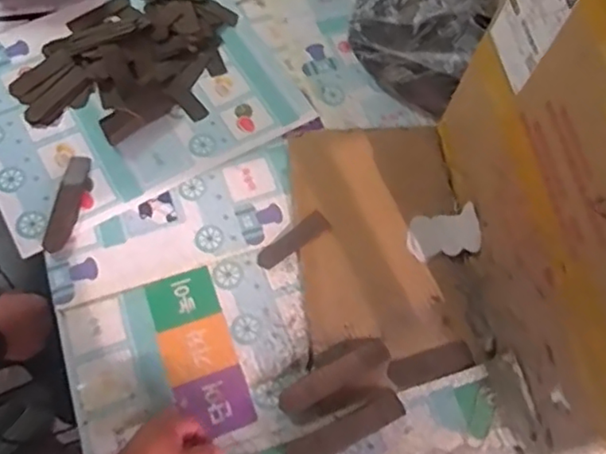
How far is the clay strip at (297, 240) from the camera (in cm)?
82.2
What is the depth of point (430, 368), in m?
0.751
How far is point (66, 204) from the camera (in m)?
0.825
